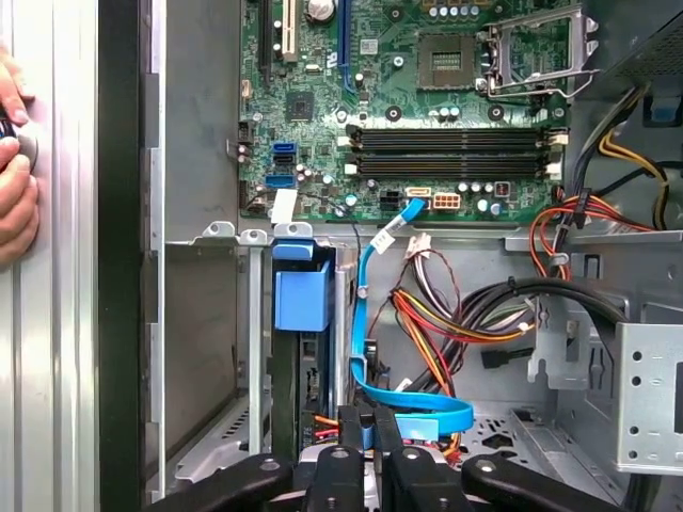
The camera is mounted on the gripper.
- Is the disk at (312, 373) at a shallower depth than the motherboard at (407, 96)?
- Yes.
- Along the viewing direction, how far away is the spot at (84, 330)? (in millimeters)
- 371 mm.
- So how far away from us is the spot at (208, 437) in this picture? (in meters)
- 0.239 m.
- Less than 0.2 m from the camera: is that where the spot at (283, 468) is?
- Yes.
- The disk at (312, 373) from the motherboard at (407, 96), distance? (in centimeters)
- 22.2 cm.
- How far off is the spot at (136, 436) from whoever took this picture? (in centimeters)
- 17.9 cm.
